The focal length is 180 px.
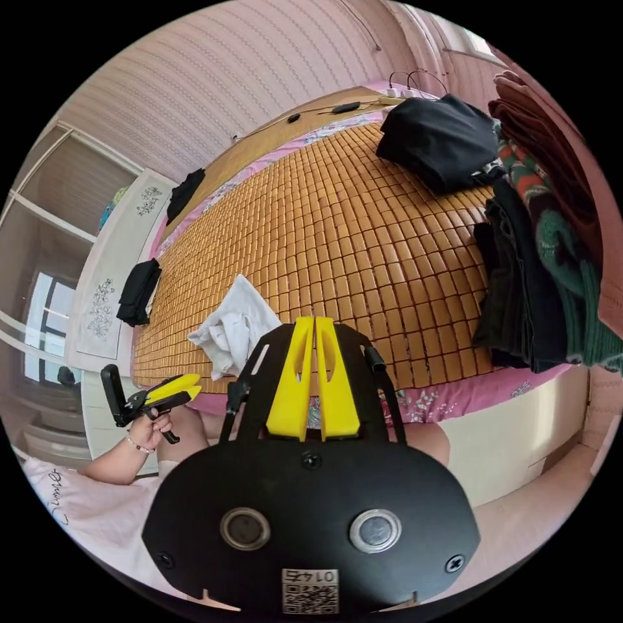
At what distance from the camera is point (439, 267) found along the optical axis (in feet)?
0.773

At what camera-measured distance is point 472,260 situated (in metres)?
0.213

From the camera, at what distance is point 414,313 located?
241 millimetres

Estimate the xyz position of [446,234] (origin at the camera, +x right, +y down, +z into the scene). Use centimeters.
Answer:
(22.2, -14.3, 23.8)

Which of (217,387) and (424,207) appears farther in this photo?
(217,387)

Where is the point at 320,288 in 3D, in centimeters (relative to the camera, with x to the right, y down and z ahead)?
(1.2, -5.6, 31.7)

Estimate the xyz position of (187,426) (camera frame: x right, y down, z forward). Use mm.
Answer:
(-393, 329, 427)

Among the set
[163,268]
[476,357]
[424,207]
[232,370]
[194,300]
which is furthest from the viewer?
[163,268]

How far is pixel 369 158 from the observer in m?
0.351

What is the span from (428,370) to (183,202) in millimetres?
1718

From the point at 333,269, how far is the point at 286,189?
1.117 feet

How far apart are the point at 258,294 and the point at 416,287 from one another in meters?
0.288

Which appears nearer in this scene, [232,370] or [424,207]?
[424,207]

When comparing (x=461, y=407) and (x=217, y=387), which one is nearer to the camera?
(x=461, y=407)

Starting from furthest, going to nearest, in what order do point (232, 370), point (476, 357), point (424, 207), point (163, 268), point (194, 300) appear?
1. point (163, 268)
2. point (194, 300)
3. point (232, 370)
4. point (424, 207)
5. point (476, 357)

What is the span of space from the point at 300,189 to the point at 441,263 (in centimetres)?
40.1

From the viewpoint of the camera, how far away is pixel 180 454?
1.092ft

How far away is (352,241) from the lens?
31.2 centimetres

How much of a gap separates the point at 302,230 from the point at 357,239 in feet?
0.446

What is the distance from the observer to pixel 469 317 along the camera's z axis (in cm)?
20.3

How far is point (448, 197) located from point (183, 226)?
121.8 cm

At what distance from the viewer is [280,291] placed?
1.167 feet

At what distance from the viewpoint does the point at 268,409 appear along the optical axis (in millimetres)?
64
